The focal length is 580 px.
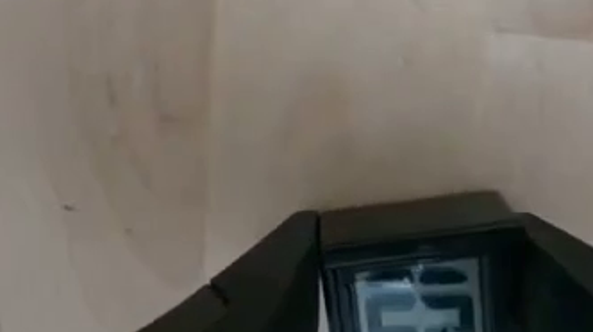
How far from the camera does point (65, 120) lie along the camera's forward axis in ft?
0.348

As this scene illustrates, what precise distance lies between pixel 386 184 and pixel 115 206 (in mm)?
50

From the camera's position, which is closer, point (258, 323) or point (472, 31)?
point (258, 323)

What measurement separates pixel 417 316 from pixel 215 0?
0.062 metres

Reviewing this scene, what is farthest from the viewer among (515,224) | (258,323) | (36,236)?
(36,236)

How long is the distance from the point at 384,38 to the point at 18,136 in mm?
66

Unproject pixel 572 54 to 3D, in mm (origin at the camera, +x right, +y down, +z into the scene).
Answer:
(49, -20, 98)

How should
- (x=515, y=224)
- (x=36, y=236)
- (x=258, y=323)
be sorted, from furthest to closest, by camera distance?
1. (x=36, y=236)
2. (x=515, y=224)
3. (x=258, y=323)

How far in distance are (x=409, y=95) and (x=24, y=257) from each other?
78 millimetres

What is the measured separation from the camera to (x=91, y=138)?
0.107 meters

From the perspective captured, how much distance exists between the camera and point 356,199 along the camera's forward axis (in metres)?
0.109

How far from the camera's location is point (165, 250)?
114 millimetres

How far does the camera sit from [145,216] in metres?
0.112

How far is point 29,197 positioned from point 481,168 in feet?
0.271

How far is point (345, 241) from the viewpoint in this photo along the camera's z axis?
0.095 m

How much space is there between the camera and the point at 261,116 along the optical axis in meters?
0.104

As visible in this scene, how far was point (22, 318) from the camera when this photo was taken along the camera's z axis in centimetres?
12.0

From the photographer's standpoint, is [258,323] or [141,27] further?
[141,27]

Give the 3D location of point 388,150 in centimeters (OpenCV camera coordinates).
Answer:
(1.7, -0.3, 10.6)

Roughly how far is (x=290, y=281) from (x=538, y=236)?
0.040 metres

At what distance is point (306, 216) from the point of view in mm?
103

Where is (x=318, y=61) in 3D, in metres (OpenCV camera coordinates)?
(0.004, -0.018, 0.101)

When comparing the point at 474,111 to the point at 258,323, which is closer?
the point at 258,323
